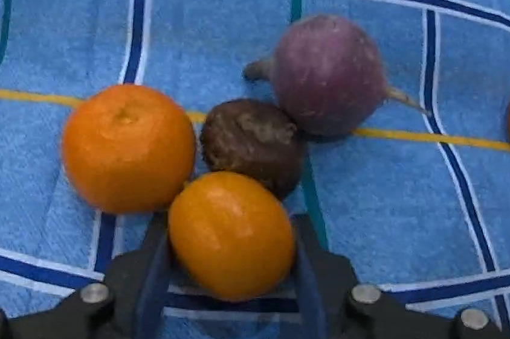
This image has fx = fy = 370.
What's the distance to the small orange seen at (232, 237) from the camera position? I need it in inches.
3.8 inches
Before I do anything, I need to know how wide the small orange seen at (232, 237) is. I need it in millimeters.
39 millimeters
